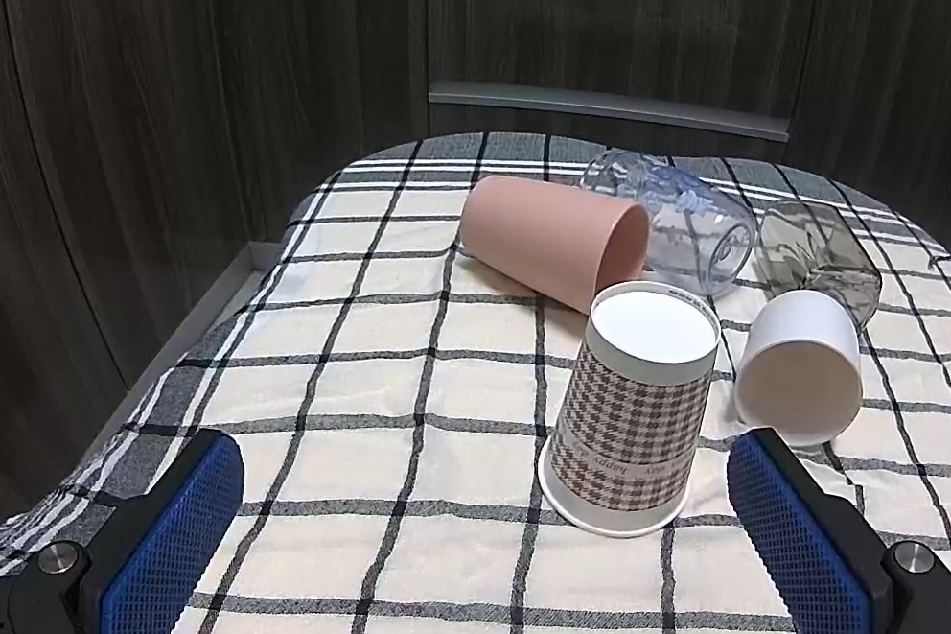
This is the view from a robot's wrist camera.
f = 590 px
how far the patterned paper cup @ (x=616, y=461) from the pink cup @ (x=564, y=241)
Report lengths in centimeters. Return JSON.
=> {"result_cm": 14.5}
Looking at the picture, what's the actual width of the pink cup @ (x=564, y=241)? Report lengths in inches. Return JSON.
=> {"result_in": 2.6}
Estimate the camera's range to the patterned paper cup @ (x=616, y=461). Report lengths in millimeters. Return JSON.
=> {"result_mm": 215}
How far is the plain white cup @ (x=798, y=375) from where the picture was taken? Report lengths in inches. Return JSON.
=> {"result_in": 9.9}
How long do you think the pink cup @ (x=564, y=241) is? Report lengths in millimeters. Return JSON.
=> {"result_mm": 119}
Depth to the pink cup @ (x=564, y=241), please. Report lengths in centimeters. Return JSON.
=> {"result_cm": 32.9}
